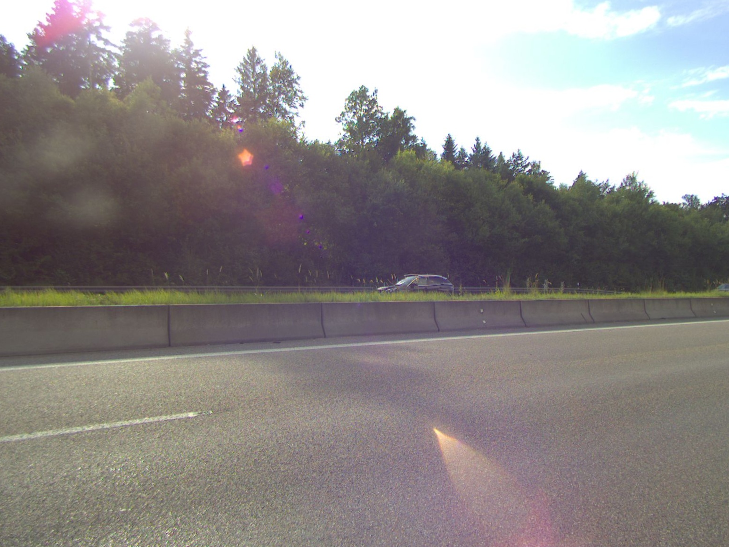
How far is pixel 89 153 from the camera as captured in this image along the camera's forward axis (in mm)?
26347

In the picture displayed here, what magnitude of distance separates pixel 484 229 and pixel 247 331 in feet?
114

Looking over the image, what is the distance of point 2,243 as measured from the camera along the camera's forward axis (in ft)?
81.2

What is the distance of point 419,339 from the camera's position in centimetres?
1049

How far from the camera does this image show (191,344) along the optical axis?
29.9ft

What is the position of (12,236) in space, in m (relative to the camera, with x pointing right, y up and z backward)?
(-22.46, 2.29, -28.41)

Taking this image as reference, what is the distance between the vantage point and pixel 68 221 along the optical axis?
85.1ft

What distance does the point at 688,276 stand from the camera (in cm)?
6508

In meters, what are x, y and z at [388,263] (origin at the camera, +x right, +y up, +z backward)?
(1.97, 0.81, -38.60)

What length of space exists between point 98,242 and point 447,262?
28414 millimetres

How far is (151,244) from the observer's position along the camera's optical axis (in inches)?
1292

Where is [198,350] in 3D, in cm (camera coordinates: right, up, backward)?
(-306, -137, -839)

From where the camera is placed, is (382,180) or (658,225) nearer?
(382,180)

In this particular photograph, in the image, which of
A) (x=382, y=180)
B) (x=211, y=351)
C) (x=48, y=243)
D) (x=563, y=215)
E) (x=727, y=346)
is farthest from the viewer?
(x=563, y=215)

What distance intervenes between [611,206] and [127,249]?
54.4 metres

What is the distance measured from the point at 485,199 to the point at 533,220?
20.0 ft

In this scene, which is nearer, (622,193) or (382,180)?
(382,180)

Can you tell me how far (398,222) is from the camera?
37.9 meters

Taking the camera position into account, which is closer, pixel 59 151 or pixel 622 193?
pixel 59 151

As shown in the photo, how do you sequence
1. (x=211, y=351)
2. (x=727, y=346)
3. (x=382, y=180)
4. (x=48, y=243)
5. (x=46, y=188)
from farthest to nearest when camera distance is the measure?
(x=382, y=180)
(x=48, y=243)
(x=46, y=188)
(x=727, y=346)
(x=211, y=351)

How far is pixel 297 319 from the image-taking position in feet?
35.4

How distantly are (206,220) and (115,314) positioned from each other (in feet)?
72.4

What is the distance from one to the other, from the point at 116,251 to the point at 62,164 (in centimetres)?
555
